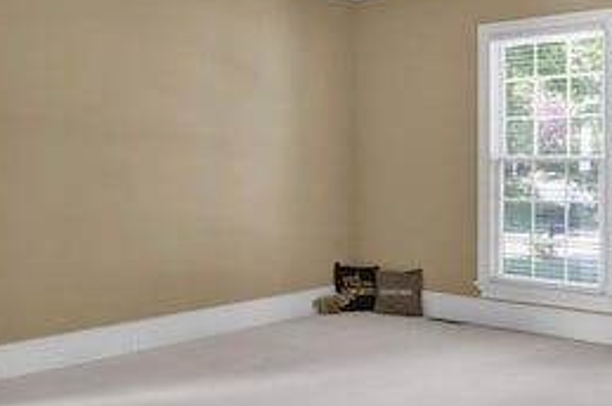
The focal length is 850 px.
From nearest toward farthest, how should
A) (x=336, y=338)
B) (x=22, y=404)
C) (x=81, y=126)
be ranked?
1. (x=22, y=404)
2. (x=81, y=126)
3. (x=336, y=338)

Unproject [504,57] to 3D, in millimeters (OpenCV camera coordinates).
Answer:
(1510, -1138, 6871)

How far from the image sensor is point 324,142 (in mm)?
7330

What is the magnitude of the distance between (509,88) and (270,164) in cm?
194

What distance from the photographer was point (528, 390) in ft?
16.5

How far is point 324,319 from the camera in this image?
687 centimetres

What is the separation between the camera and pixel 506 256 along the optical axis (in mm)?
6873

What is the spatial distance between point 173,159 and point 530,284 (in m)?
2.85

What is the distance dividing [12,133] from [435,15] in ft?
12.5

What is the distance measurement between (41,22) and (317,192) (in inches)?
120

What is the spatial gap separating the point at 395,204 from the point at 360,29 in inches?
62.2

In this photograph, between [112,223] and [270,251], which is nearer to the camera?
[112,223]

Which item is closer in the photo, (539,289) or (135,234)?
(135,234)

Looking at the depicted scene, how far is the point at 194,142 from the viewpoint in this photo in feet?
19.8

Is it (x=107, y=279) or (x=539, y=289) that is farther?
(x=539, y=289)

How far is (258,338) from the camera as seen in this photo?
20.1 ft

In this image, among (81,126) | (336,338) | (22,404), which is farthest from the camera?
(336,338)

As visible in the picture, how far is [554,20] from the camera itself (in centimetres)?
650

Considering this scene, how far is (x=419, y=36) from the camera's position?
7238 millimetres

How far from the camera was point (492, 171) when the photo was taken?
6.89m

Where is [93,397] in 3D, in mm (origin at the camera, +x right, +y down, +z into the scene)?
(-1156, 1057, 4496)

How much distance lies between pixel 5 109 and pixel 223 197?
78.5 inches

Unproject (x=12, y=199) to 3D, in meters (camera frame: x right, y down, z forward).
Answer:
(-1.73, -0.02, 4.80)
